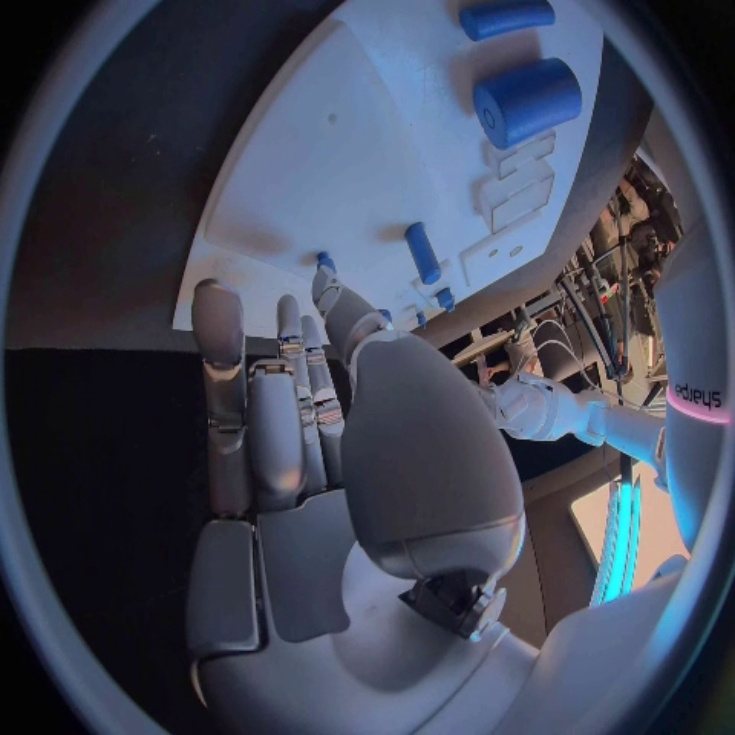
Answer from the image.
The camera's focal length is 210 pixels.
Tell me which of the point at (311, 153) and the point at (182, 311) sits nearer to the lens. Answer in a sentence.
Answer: The point at (311, 153) is closer.
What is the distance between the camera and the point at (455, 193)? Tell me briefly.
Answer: 13.1 centimetres, roughly.
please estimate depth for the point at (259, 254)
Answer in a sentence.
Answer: It's 12.3 centimetres away.
